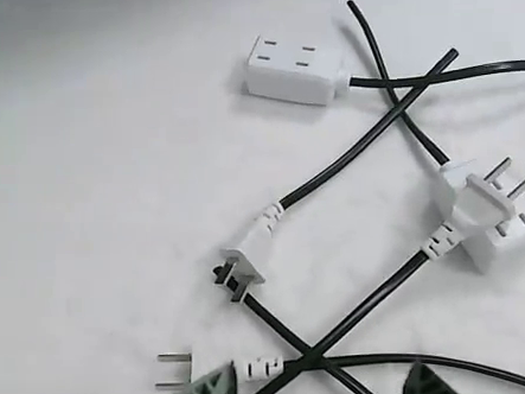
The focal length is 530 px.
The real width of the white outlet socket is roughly 3.1 cm.
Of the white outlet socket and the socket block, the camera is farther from the white outlet socket.
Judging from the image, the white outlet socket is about 5.8 cm long.
